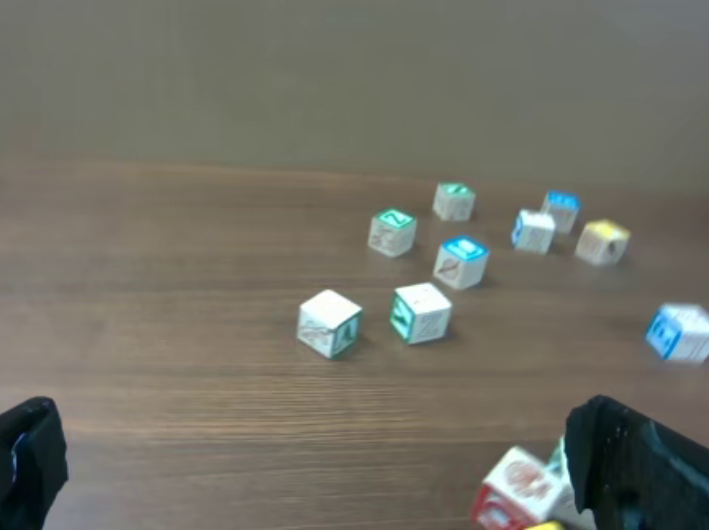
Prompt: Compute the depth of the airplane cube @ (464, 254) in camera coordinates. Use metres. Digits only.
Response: 0.434

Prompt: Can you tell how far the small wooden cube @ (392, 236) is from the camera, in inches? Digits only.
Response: 18.4

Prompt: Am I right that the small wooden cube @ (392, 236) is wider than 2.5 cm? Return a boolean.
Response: true

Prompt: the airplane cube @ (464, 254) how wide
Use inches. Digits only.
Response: 1.6

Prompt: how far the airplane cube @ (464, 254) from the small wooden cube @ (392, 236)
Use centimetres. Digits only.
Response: 6.6

